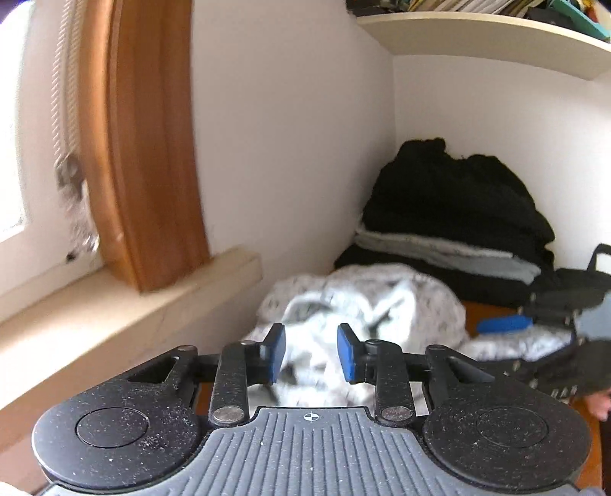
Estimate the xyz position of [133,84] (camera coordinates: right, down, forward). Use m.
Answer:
(-0.132, -0.128, 0.153)

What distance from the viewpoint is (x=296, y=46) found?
11.72 inches

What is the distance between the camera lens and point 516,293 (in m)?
0.347

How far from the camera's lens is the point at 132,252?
194 mm

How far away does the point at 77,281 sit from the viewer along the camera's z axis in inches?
8.69

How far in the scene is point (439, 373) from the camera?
7.6 cm

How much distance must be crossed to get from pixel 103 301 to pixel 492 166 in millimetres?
708

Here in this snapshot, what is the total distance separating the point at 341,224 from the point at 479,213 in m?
0.239

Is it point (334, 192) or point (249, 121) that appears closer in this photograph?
point (249, 121)

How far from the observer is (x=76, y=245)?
196mm

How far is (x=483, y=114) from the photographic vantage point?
0.536 meters

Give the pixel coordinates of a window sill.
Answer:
[114,298]

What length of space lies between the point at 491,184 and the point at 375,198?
0.732 ft

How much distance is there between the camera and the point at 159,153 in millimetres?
190

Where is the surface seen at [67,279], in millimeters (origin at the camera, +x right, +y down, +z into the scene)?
(-252, 23, 216)

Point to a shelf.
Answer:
(477, 34)

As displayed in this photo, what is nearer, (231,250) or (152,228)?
(152,228)

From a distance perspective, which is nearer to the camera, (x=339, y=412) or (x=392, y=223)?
(x=339, y=412)

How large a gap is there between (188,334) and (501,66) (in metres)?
0.815
